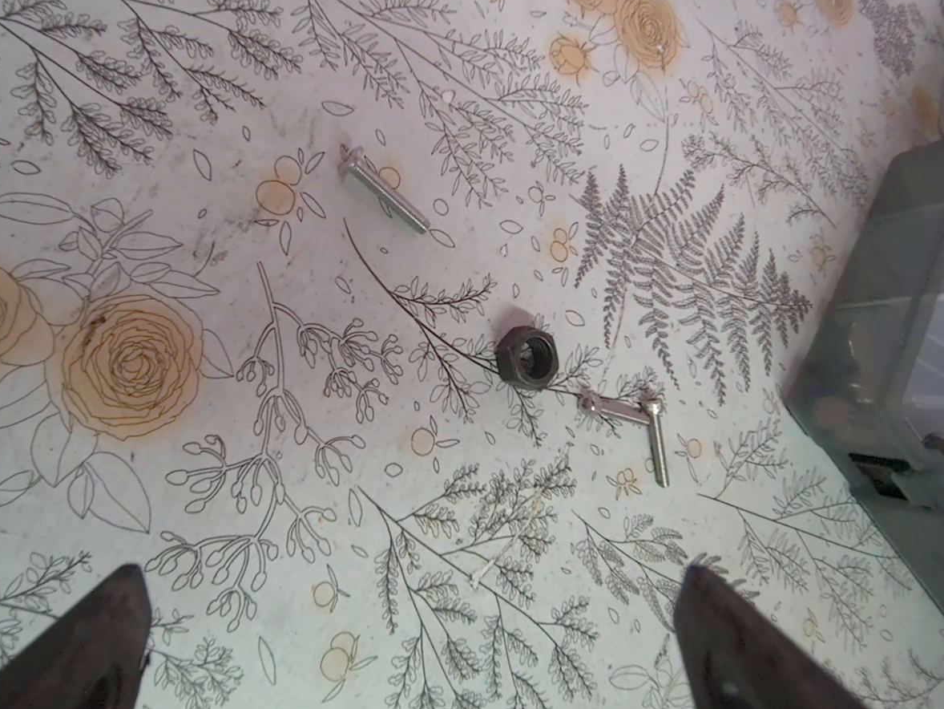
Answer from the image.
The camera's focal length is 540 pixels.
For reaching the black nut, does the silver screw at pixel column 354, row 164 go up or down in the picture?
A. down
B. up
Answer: A.
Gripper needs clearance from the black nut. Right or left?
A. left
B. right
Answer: A.
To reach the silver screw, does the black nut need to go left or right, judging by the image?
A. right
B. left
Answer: B.
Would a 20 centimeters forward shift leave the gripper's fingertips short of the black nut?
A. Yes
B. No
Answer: B.
